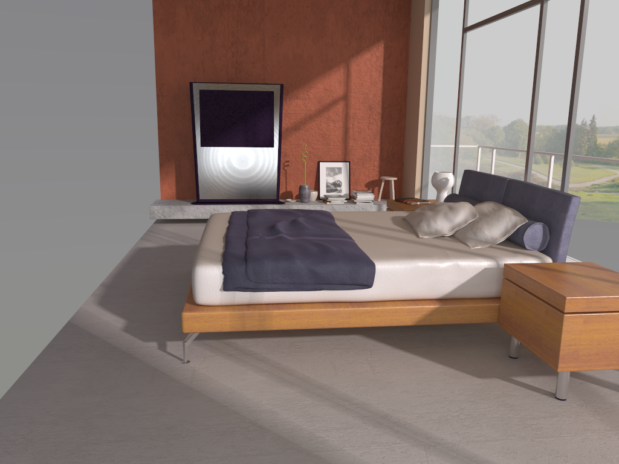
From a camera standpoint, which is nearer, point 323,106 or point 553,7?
point 323,106

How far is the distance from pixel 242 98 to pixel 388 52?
218cm

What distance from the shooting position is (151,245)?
5952mm

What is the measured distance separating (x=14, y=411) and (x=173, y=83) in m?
5.51

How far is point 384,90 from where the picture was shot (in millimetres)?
7608

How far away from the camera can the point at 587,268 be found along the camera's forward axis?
3082 millimetres

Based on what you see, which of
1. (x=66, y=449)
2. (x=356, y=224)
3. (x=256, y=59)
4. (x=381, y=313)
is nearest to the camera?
(x=66, y=449)

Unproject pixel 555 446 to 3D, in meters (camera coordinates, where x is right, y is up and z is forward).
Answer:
(1.07, -0.93, 2.33)

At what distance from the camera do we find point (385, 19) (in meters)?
7.41

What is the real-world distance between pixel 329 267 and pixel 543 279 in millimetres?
1158

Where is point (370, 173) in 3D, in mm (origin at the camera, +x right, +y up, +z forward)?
(886, 860, 7821)

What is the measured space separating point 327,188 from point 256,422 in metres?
5.46

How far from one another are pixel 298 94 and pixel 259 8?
1.24 meters

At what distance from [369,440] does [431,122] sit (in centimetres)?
553

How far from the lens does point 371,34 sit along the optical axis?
743cm

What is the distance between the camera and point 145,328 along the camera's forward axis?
3579mm

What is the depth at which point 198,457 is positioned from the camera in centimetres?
222

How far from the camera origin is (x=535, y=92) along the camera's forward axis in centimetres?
450

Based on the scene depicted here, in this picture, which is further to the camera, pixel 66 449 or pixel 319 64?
pixel 319 64

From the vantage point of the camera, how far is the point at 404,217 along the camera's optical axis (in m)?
4.49

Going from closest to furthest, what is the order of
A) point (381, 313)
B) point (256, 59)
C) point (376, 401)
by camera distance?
point (376, 401) → point (381, 313) → point (256, 59)

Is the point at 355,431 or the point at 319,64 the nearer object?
the point at 355,431

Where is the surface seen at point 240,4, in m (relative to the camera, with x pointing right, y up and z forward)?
(-0.92, 3.03, 7.14)
